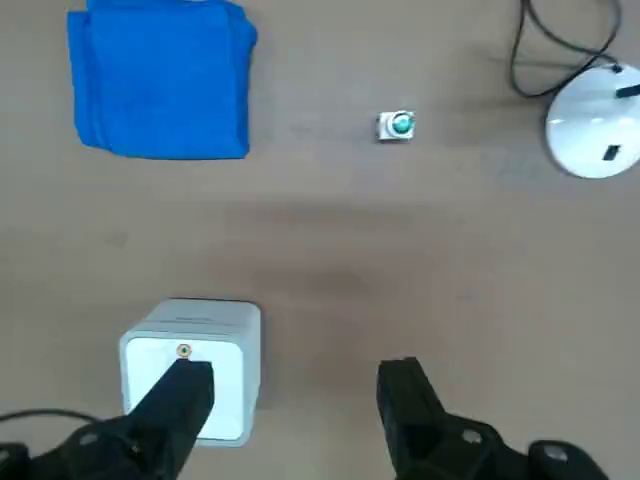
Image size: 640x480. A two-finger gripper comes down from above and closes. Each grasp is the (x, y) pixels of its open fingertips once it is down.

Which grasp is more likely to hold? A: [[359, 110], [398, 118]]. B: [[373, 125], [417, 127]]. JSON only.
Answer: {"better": "B", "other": "finger_hits_object"}

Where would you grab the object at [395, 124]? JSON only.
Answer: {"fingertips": [[373, 125], [417, 126]]}

